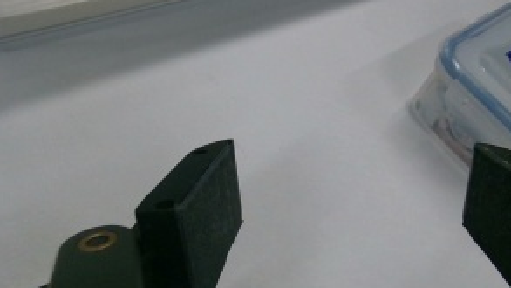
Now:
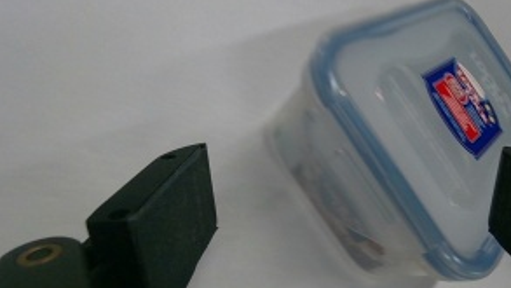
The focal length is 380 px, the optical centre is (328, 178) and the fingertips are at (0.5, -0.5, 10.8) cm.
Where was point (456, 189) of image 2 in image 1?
out of view
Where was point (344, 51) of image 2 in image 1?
[458, 47]
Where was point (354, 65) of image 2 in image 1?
[465, 54]
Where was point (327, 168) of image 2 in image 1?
[457, 114]
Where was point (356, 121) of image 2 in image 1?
[474, 83]
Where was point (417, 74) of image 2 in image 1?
[502, 53]
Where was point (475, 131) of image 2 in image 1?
out of view
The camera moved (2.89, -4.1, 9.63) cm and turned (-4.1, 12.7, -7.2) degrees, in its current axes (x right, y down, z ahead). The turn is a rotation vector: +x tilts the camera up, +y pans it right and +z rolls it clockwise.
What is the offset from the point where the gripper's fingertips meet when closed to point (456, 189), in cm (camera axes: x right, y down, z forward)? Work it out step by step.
In image 1: out of view, so can't triangulate
Estimated depth ≈ 12.5 cm
Right of the camera = (x − centre x) × depth ÷ focal length = (456 − 328) × 12.5 ÷ 380 = 4.2 cm
Down from the camera = (y − centre y) × depth ÷ focal length = (189 − 178) × 12.5 ÷ 380 = 0.4 cm
From the fingertips = (right, down, depth) − fingertips = (4.2, 0.4, 12.5) − (0.5, -0.5, 10.8) = (3.7, 0.9, 1.7) cm
Between the fingers? maybe
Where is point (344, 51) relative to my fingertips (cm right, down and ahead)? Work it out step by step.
In image 1: (458, 47)
Lens distortion: small
Without the rotation = (458, 47) rotated by (4.1, -12.7, 7.2) degrees = (388, 36)
Shift in x = 388 − 344 = 44 px
Pixels from centre = 388 − 328 = 60 px
Depth = (focal length × move right − pixels from centre × move ahead) ÷ shift = (380 × 2.89 − 60 × 9.63) ÷ 44 = (1098.2 − 577.8) ÷ 44 = 520.4 ÷ 44 = 11.8 cm
Right of the camera = (x − centre x) × depth ÷ focal length = (344 − 328) × 11.8 ÷ 380 = 0.5 cm
Down from the camera = (y − centre y) × depth ÷ focal length = (51 − 178) × 11.8 ÷ 380 = -3.9 cm
From the fingertips = (right, down, depth) − fingertips = (0.5, -3.9, 11.8) − (0.5, -0.5, 10.8) = (0.0, -3.4, 1.0) cm
Between the fingers? no
